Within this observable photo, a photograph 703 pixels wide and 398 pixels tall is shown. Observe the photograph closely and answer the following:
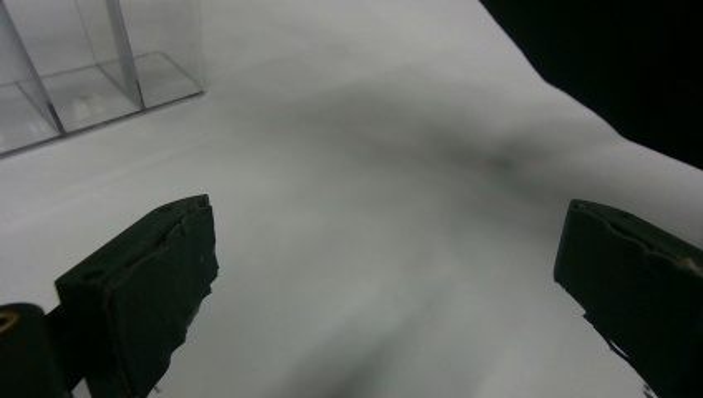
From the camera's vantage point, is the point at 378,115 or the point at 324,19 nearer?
the point at 378,115

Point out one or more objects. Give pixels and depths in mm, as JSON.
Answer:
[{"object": "organizer", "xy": [82, 75], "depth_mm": 173}]

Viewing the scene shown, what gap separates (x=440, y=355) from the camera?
0.157 meters

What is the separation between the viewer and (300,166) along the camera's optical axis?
21.2 cm

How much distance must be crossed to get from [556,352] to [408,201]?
0.346 feet

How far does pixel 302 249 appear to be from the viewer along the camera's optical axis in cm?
17.6

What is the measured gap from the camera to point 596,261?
0.078 metres

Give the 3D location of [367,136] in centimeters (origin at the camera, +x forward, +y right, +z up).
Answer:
(24.5, 1.1, 4.2)

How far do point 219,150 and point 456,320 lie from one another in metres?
0.157

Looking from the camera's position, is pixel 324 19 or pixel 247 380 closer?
pixel 247 380

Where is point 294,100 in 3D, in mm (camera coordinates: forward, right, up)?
(253, -40, 70)

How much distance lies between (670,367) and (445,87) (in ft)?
0.926

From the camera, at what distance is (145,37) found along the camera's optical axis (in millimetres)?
183

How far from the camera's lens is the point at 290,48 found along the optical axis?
0.298 m

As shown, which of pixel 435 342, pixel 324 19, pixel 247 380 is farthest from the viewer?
pixel 324 19

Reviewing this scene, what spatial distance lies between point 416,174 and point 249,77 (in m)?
0.140

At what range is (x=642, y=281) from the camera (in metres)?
0.068

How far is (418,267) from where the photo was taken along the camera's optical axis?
18.5 cm
